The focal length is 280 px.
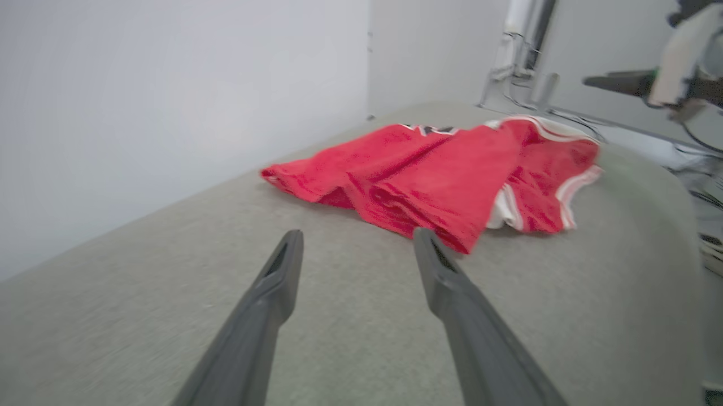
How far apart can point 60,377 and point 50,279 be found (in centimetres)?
12.0

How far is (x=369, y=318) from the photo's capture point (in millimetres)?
202

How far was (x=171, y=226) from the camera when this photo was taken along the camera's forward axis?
0.292m

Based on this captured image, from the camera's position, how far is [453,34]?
2.843ft

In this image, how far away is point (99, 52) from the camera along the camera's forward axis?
32.1 cm

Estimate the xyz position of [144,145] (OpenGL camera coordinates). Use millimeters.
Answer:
(-314, 73, -396)

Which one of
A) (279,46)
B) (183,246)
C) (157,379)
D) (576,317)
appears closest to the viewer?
(157,379)

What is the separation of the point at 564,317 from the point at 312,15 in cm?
56.7

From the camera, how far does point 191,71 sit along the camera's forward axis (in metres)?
0.400

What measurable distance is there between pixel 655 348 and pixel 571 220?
123mm

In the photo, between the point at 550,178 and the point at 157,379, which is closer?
the point at 157,379

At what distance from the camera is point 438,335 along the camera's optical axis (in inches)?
7.60

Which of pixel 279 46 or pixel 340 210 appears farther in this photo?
pixel 279 46

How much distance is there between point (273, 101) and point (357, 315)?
0.434 meters

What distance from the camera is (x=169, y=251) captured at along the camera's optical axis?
263 mm

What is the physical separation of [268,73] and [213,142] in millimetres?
153

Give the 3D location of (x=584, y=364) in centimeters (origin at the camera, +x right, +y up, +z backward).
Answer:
(15.6, -11.8, -18.4)

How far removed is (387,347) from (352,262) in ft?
0.247

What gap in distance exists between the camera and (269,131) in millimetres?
530

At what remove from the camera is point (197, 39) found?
0.390 meters

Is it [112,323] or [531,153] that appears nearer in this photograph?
[112,323]

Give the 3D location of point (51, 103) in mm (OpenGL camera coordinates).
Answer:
(-366, 109, -308)

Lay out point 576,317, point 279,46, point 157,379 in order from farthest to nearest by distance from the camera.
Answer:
point 279,46, point 576,317, point 157,379
